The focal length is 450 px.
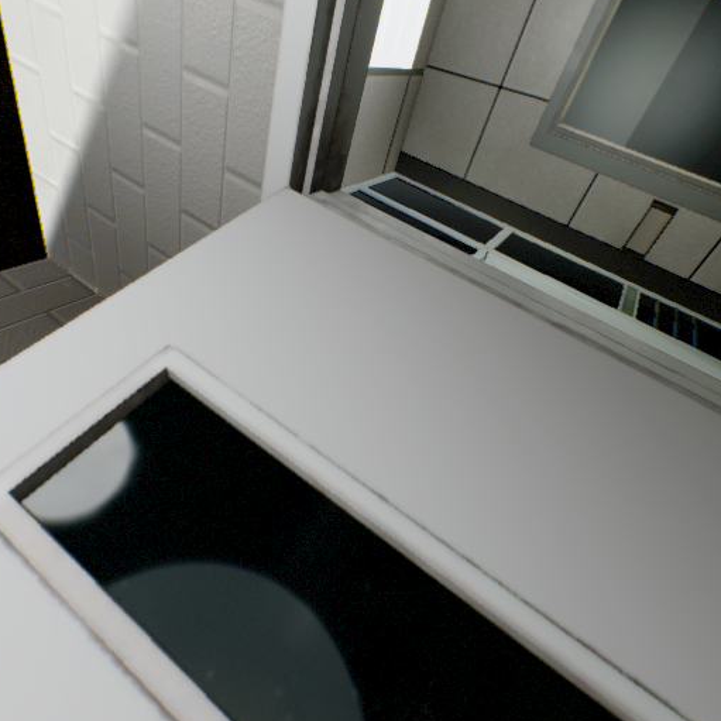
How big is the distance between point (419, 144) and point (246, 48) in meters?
3.47

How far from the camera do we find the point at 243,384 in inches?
28.8

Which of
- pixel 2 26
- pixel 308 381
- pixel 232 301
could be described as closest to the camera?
pixel 308 381

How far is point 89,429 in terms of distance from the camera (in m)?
0.65

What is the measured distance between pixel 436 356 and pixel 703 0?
7380 mm

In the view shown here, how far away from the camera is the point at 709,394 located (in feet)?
2.95

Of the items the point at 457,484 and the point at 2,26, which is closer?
the point at 457,484

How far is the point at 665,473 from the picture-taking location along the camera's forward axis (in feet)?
2.35

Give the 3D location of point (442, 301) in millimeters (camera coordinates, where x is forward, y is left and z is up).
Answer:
(886, -162, 121)

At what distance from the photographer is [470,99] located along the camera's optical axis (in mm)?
3704

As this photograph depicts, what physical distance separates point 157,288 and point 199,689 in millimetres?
618

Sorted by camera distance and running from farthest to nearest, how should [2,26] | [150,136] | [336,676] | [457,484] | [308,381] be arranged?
[2,26], [150,136], [308,381], [457,484], [336,676]

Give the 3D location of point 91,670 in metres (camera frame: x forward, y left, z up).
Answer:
(0.51, 0.29, -0.33)

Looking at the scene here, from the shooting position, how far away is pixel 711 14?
17.1ft

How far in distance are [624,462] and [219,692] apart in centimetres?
64

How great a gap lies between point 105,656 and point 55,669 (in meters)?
0.05

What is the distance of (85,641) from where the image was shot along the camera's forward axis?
52cm

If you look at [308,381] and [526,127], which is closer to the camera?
[308,381]

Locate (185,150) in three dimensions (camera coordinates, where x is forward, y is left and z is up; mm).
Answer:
(1252, 499, 604)

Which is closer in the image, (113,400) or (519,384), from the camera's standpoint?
(113,400)

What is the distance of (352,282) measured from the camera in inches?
35.1

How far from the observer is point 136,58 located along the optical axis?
3.90 feet

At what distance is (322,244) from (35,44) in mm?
1296
